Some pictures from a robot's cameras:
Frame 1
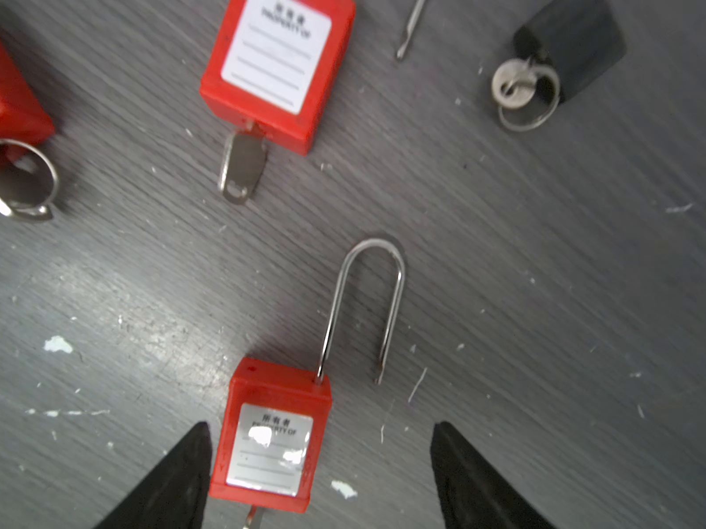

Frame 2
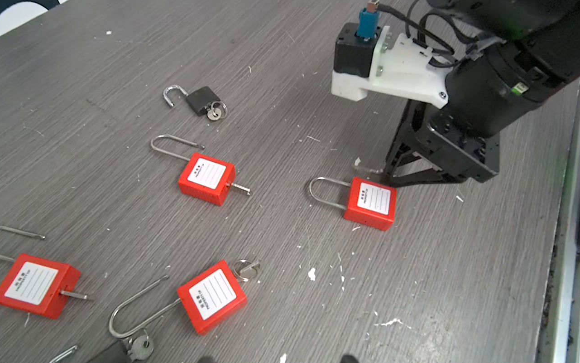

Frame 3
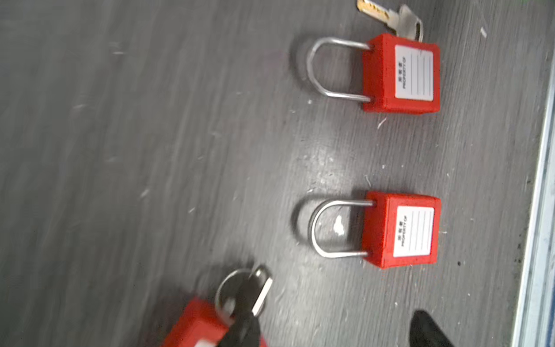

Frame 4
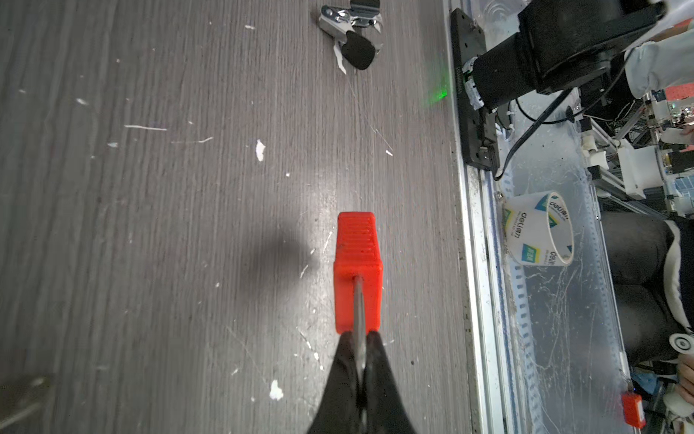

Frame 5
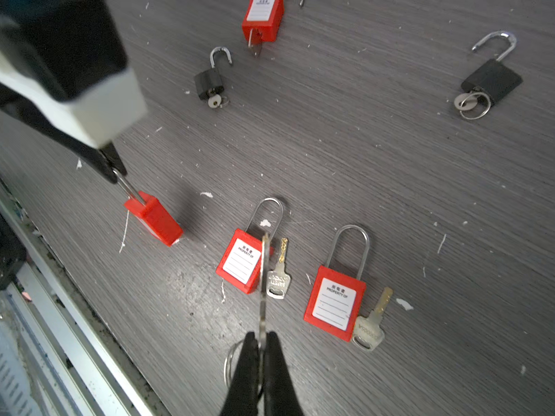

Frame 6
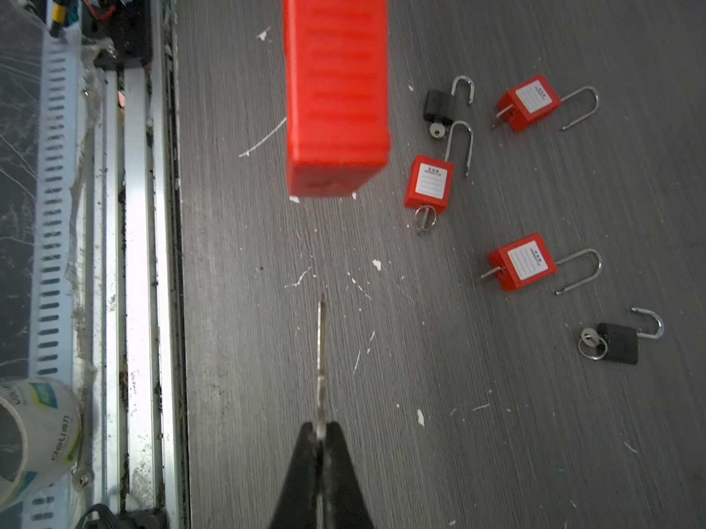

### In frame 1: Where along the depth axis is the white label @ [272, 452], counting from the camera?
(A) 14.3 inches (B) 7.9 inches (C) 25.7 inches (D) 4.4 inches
(D) 4.4 inches

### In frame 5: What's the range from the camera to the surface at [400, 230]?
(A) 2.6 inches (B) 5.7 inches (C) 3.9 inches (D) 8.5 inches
(D) 8.5 inches

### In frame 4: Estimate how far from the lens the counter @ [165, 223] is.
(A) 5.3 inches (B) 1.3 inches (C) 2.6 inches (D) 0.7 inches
(A) 5.3 inches

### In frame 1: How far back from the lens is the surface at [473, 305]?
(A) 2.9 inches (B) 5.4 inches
(B) 5.4 inches

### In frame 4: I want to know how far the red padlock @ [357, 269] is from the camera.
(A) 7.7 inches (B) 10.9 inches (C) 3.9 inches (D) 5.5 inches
(C) 3.9 inches

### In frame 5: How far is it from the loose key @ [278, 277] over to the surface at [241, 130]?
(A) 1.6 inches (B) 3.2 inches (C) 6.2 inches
(C) 6.2 inches

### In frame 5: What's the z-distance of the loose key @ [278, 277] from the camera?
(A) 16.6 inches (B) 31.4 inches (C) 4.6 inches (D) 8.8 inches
(D) 8.8 inches

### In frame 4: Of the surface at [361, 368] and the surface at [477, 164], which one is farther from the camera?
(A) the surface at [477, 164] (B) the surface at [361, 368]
(A) the surface at [477, 164]

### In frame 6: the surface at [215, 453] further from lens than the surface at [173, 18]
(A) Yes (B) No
(B) No

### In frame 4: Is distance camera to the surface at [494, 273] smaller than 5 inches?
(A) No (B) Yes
(A) No

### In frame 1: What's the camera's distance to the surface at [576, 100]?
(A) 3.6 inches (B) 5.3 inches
(B) 5.3 inches

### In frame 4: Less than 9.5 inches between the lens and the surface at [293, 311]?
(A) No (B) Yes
(B) Yes

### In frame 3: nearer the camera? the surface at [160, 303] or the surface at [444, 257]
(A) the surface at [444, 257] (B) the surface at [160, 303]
(B) the surface at [160, 303]

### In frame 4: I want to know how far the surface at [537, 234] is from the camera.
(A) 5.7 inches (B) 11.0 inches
(B) 11.0 inches

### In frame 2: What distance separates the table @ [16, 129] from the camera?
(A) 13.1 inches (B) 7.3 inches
(A) 13.1 inches

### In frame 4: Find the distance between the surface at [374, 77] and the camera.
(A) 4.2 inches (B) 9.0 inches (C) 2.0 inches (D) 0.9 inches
(B) 9.0 inches

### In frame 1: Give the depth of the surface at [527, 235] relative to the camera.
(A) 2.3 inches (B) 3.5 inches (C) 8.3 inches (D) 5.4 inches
(D) 5.4 inches

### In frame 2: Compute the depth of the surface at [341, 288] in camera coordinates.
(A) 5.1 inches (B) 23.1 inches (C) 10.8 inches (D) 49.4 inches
(C) 10.8 inches

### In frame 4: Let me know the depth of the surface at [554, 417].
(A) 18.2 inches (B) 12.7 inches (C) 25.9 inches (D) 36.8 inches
(B) 12.7 inches

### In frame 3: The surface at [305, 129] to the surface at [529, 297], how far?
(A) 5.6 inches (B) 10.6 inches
(B) 10.6 inches

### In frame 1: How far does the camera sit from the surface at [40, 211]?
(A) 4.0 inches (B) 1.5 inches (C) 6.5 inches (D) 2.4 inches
(A) 4.0 inches

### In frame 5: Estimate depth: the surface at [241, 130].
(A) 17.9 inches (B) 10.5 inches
(B) 10.5 inches

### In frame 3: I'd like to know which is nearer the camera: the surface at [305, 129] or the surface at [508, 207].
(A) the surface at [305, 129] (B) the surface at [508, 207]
(A) the surface at [305, 129]

